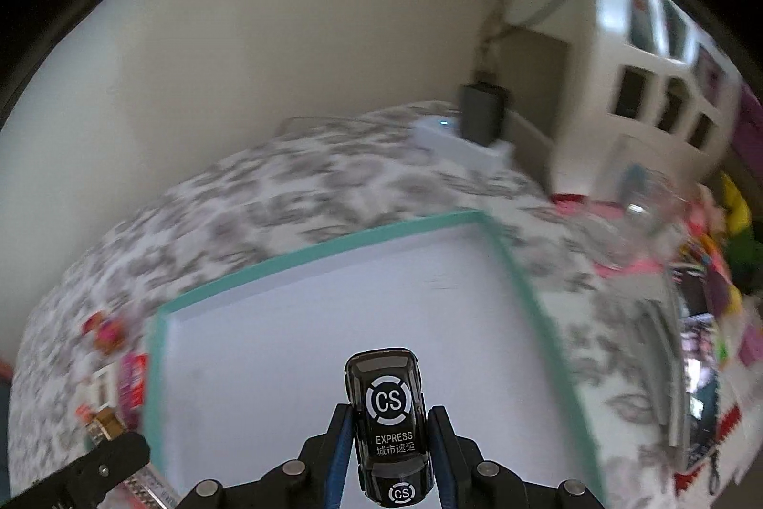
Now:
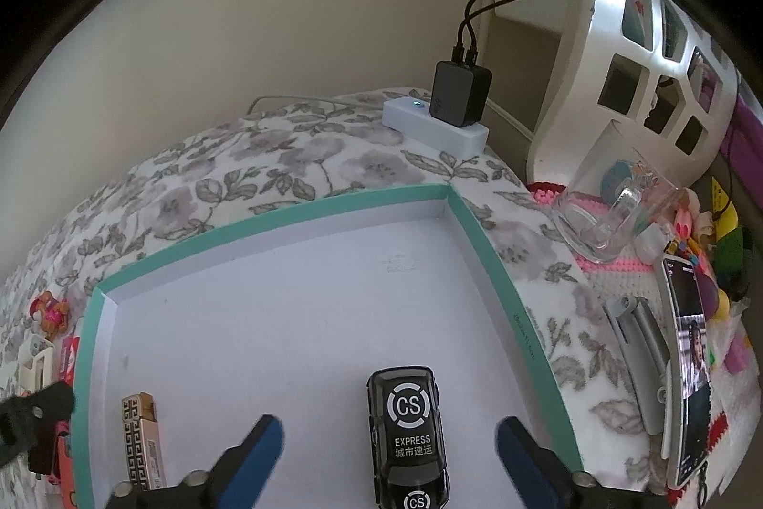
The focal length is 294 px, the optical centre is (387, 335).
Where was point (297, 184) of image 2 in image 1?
[342, 208]
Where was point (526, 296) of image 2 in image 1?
[550, 306]
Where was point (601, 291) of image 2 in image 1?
[618, 295]
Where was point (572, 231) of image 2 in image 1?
[592, 240]
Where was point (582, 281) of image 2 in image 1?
[600, 288]
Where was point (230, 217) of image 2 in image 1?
[283, 240]
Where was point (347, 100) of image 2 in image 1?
[375, 119]
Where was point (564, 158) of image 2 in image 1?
[583, 168]
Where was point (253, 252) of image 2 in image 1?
[312, 275]
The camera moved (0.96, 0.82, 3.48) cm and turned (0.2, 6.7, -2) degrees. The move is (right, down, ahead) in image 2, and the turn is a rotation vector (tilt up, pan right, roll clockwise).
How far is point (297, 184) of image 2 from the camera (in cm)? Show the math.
In image 1: (342, 208)
Lens distortion: too large to triangulate
Estimated depth: about 22.5 cm
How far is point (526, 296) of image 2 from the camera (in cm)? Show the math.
In image 1: (550, 306)
Lens distortion: too large to triangulate
Estimated depth: about 18.0 cm
